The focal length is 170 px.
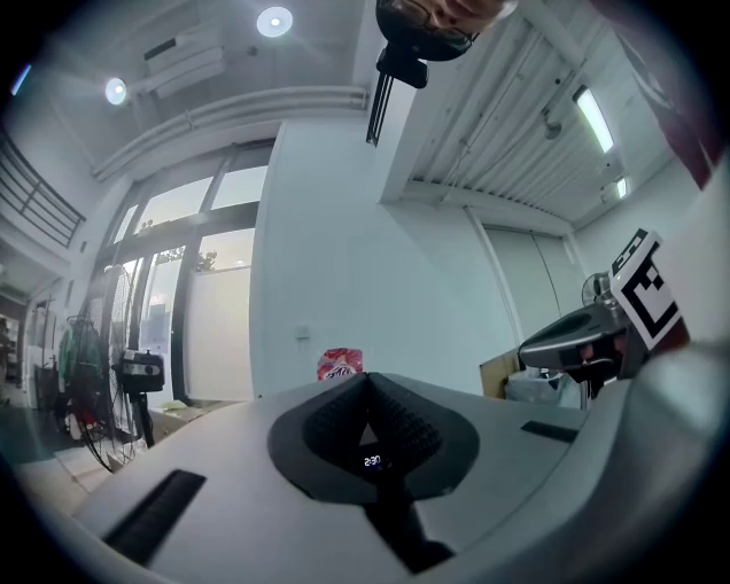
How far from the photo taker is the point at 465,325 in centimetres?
143.3

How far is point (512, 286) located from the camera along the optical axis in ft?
6.294

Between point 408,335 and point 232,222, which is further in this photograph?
point 232,222

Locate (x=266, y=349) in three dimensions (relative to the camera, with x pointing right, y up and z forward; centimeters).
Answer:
(-69.0, -40.5, 109.2)

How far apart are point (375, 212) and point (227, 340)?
1.895 metres

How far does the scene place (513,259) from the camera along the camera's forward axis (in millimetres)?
2113

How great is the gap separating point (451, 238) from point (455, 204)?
0.625 m

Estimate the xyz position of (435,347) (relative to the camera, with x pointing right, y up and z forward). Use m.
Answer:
(0.575, -0.450, 1.320)

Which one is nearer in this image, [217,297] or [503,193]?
[217,297]

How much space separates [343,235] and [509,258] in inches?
93.82

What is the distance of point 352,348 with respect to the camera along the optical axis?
47.66 inches

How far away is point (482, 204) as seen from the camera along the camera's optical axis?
1.988 meters

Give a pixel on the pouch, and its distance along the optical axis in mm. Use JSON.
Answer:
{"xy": [339, 366], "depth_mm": 743}

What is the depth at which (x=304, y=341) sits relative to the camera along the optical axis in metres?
1.164

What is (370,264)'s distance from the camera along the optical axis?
1.458 metres

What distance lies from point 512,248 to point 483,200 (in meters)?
0.901

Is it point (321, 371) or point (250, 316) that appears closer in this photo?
point (321, 371)

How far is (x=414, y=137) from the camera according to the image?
1.058 metres
